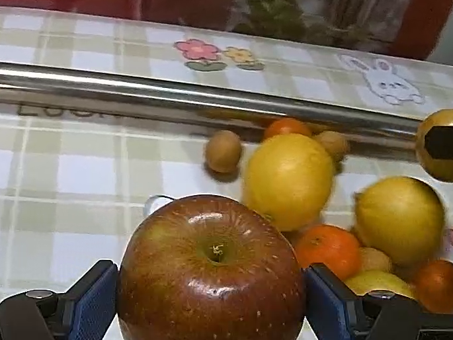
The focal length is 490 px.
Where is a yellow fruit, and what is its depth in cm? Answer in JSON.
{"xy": [289, 174], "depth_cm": 27.7}
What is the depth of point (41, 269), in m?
0.24
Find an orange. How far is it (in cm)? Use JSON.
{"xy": [329, 245], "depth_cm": 26.3}
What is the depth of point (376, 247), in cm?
28.5
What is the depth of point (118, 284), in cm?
13.7
